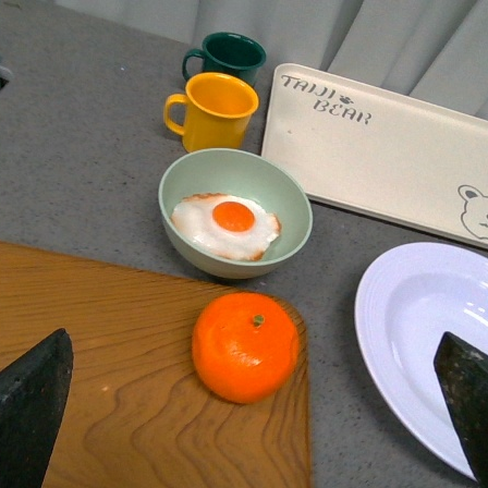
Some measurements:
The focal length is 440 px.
Is the plate nearer the camera than the orange, or is it the reverse?
=> The orange
How wide does the hand have to open to take the orange? Use centimetres.
=> 7.3cm
